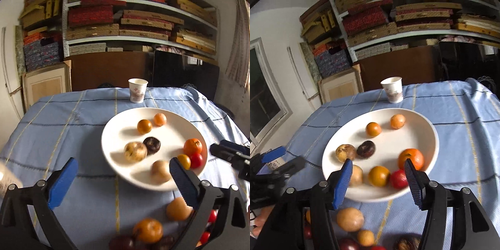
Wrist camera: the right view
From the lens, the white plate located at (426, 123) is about 24.6cm away.
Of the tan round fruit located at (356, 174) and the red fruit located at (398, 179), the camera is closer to the red fruit.
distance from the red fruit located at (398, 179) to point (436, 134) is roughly 11.5cm
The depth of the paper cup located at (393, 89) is 39.4cm.
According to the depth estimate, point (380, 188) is 18.3cm from the camera.
